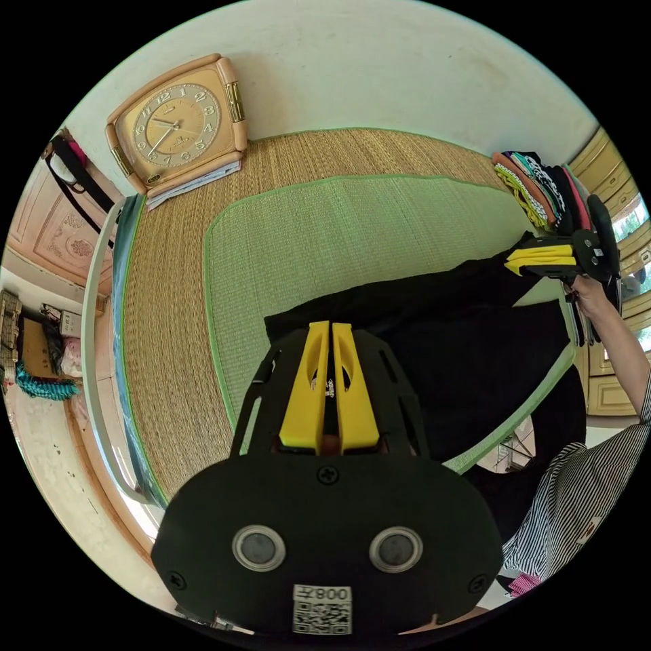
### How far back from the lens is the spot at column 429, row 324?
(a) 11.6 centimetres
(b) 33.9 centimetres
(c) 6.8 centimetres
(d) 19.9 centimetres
b

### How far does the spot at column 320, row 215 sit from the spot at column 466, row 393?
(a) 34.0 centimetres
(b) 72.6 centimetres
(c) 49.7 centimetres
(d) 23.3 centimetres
c

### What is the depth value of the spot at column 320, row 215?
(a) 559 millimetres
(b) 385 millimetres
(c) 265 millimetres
b

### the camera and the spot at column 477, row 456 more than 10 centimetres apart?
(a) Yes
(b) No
a

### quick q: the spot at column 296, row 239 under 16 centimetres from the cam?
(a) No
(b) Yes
a

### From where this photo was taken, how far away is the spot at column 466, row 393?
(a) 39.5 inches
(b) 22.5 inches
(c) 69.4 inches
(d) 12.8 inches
d

